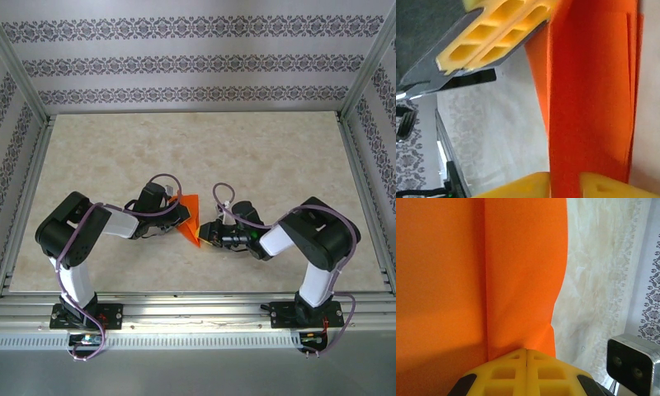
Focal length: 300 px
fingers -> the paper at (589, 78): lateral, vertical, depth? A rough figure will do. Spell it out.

zero inches right, one inch up, one inch forward

